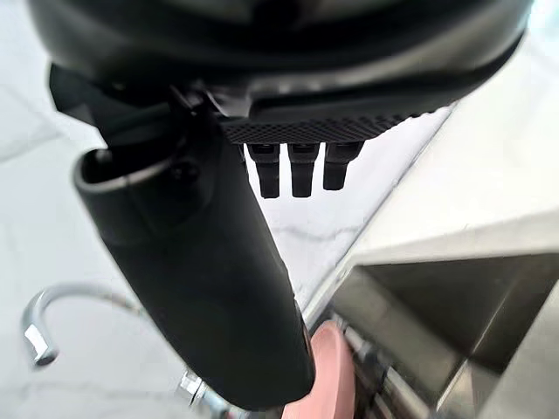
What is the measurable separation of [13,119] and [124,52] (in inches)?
23.62

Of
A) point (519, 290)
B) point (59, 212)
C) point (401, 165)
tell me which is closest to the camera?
point (519, 290)

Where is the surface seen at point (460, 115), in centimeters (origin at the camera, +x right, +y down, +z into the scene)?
(37.2, -20.1, 55.0)

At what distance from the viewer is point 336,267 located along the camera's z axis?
0.558m

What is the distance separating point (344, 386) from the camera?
9.46 inches

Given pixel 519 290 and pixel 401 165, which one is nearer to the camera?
pixel 519 290

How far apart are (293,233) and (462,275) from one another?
40.7 centimetres

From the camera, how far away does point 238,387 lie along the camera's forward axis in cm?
8.1

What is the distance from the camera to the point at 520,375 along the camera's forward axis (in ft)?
0.302

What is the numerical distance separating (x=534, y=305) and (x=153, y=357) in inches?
23.36

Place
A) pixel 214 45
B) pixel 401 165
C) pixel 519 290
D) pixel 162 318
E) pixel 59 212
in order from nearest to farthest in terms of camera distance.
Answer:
pixel 214 45
pixel 162 318
pixel 519 290
pixel 59 212
pixel 401 165

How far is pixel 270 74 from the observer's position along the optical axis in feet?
0.156

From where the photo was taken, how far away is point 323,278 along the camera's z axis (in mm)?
557

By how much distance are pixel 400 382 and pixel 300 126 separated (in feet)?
0.740

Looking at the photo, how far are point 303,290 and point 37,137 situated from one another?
0.564 metres

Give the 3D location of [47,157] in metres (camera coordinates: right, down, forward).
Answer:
(-0.413, -0.097, 0.469)

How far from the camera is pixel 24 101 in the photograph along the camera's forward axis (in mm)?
453

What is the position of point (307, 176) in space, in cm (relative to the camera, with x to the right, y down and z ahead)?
(1.4, -2.0, 15.1)

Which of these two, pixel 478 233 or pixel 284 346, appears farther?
pixel 478 233

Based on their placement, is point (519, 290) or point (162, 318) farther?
point (519, 290)

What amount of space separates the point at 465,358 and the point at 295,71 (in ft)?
1.379

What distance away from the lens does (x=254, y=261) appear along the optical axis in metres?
0.065

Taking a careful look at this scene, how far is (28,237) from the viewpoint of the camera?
44.6 cm
